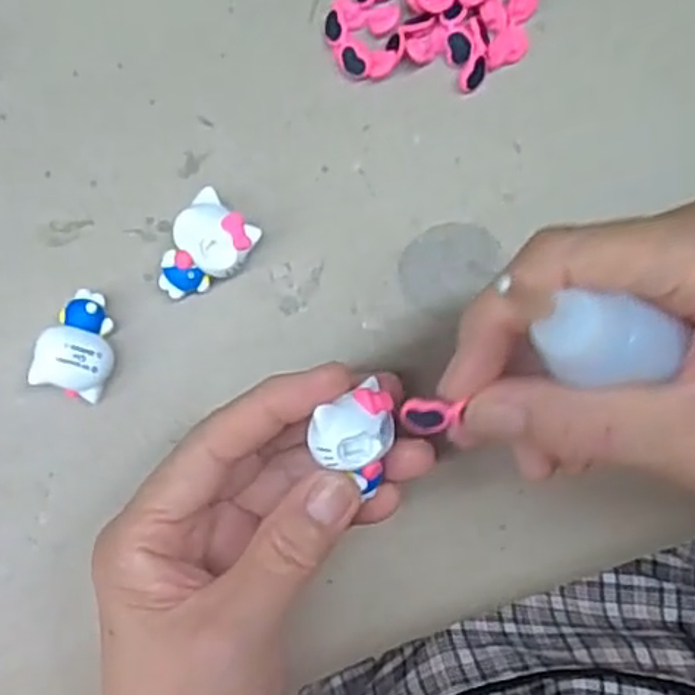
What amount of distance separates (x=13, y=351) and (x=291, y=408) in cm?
11.5

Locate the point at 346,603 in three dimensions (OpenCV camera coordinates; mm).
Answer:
(0, 90, 282)

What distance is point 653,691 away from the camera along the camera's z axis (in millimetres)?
313

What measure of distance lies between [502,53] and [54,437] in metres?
0.20

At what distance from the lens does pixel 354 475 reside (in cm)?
23.3

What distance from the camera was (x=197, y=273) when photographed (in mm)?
273

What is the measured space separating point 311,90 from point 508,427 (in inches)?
5.79

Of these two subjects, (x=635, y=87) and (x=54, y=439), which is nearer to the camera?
(x=54, y=439)

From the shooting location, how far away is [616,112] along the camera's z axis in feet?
0.99

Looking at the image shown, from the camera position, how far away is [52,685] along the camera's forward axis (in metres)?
0.27

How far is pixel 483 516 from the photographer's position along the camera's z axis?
0.29 meters

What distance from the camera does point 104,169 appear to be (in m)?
0.29

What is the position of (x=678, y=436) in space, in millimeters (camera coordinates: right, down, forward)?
(77, 22, 203)

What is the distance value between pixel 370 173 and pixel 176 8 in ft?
0.29

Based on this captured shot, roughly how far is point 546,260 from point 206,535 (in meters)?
0.12

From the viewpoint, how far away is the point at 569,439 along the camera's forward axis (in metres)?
0.21

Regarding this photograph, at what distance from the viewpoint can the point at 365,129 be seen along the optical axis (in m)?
0.30

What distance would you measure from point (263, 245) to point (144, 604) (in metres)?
0.13

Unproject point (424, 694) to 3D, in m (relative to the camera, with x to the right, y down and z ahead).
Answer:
(0.030, 0.135, 0.310)
